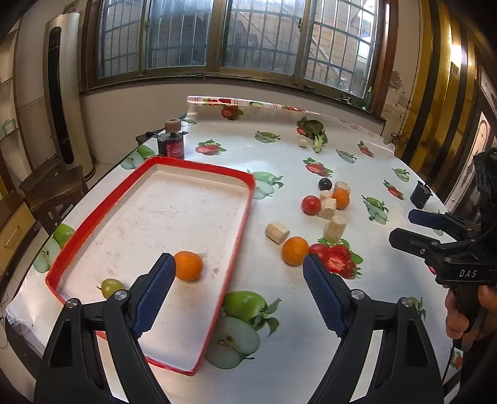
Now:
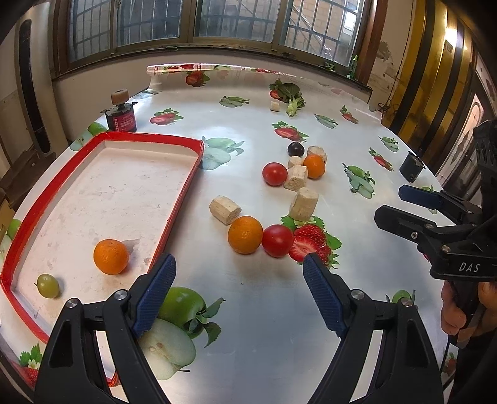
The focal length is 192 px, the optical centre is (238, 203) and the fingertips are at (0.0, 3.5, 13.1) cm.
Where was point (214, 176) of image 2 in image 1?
[263, 205]
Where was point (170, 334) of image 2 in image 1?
[238, 328]
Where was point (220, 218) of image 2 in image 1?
[274, 238]
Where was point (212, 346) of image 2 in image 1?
[272, 337]
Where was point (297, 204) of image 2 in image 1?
[331, 228]
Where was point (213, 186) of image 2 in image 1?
[263, 213]
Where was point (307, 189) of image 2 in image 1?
[338, 217]
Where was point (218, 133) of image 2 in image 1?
[259, 167]
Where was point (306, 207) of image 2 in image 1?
[337, 230]
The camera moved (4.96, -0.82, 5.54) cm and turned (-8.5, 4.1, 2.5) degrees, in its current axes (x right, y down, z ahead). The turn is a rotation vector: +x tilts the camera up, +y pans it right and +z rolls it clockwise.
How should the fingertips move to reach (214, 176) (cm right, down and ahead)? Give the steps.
Same point in image 1: (263, 205)
Lens distortion: small
Corrected for the turn = (263, 205) rotated by (8.5, -4.1, -2.5) degrees = (249, 176)
Parallax in x = 249 - 214 = 35 px
Pixels from centre = 249 - 238 = 11 px
Depth = (focal length · move right - pixels from centre · move ahead) / parallax = (192 · 4.96 - 11 · 5.54) / 35 = (952.32 - 60.94) / 35 = 891.38 / 35 = 25.5 cm
Right of the camera = (x - centre x) · depth / focal length = (214 - 238) · 25.5 / 192 = -3.2 cm
Down from the camera = (y - centre y) · depth / focal length = (176 - 203) · 25.5 / 192 = -3.6 cm
Offset = (right, down, depth) - fingertips = (-3.2, -3.6, 25.5) - (0.0, 3.5, 13.1) = (-3.2, -7.1, 12.4) cm
Would closing now pinch that exact spot? no
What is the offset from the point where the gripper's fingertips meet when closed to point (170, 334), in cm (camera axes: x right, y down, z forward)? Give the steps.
Same point in image 1: (238, 328)
Lens distortion: too large to triangulate
Estimated depth ≈ 12.6 cm
Right of the camera ≈ -5.7 cm
Down from the camera ≈ 10.9 cm
Offset = (right, down, depth) - fingertips = (-5.7, 10.9, 12.6) - (0.0, 3.5, 13.1) = (-5.7, 7.4, -0.5) cm
Would closing now pinch that exact spot? no
